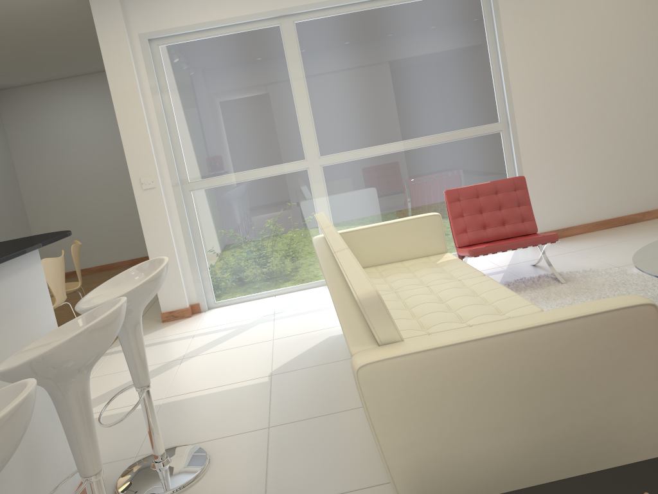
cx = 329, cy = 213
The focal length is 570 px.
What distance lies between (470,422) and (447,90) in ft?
14.3

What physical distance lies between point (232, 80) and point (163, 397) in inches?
120

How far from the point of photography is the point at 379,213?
5.71 metres

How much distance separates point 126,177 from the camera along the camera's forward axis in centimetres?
941

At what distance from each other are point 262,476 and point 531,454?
1279 millimetres

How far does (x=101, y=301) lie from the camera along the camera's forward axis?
2.57 meters

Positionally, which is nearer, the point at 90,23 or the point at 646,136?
the point at 646,136

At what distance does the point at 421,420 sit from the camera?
5.71 ft

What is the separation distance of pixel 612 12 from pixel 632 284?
3.00 m

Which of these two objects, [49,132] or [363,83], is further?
[49,132]

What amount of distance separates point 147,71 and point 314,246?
2.67 metres

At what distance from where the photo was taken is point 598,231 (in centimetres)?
582

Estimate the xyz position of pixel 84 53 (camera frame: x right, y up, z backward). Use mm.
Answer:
(-3321, 2176, -7728)

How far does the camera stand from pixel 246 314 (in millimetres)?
5236

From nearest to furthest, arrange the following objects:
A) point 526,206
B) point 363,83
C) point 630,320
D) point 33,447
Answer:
point 630,320 → point 33,447 → point 526,206 → point 363,83

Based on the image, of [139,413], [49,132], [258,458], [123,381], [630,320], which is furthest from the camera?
[49,132]

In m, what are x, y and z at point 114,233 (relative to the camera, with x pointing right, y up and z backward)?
(-3.59, -0.33, -9.49)

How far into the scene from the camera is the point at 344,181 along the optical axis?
5.65 m

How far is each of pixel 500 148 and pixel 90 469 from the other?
4.83 m

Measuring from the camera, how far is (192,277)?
556 cm

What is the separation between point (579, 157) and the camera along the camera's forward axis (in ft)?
18.9

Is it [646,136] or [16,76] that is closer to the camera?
[646,136]

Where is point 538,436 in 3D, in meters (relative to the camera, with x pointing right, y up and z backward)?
(0.66, -0.70, -1.78)
